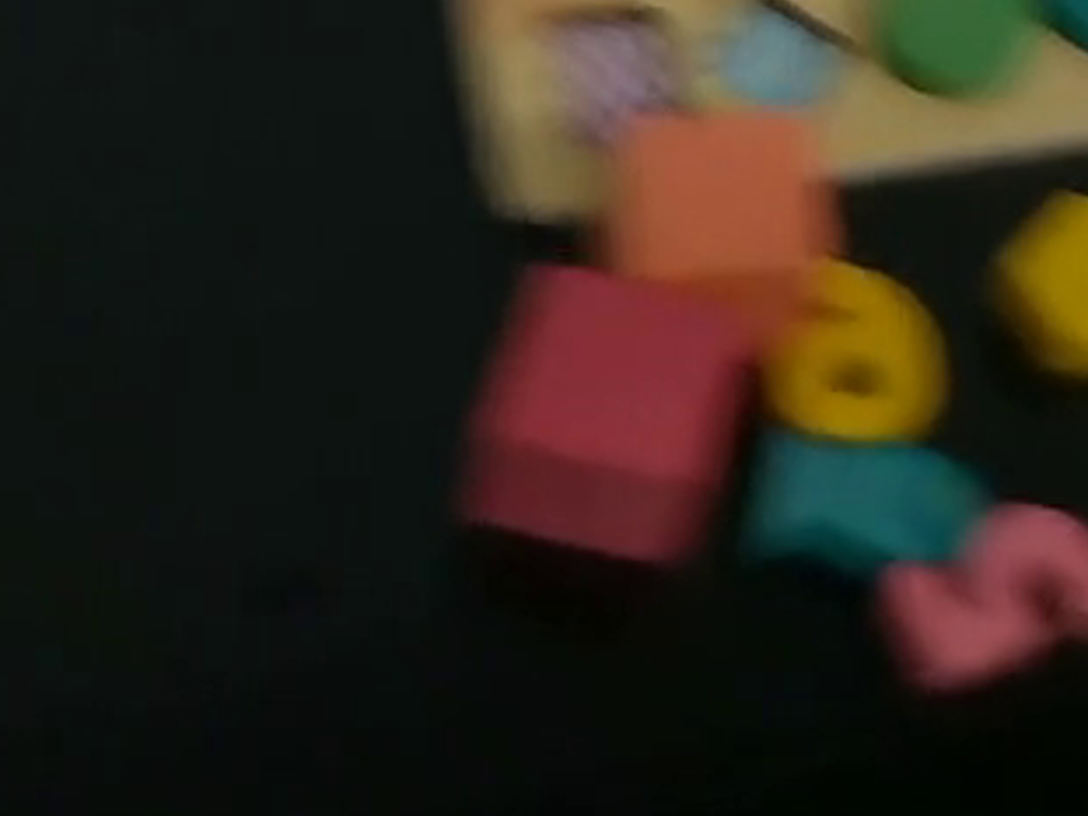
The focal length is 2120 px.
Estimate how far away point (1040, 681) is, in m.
0.403
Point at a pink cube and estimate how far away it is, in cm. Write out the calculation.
Position in the image: (603, 425)
Opposite edges: (574, 548), (639, 286)
Apparent size = √((639 − 574)² + (548 − 286)²) = 270 px
Physical size ≈ 5.1 cm
Depth = focal length × physical size ÷ apparent size = 2120 × 5.1 ÷ 270 = 40.0 cm
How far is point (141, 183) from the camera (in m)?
0.416
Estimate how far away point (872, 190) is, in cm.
45.4
